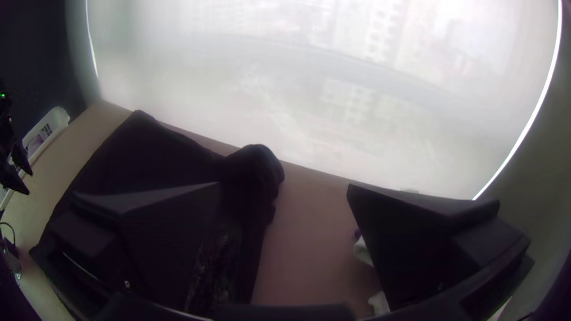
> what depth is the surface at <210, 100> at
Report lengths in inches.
23.5 in
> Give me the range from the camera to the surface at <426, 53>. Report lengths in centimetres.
35.6 cm
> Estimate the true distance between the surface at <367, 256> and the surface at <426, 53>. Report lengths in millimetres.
430 mm
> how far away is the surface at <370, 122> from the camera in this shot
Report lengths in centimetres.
50.7 cm
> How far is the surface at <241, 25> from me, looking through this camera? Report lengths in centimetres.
45.0 cm
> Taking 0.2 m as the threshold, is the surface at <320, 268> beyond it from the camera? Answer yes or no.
yes
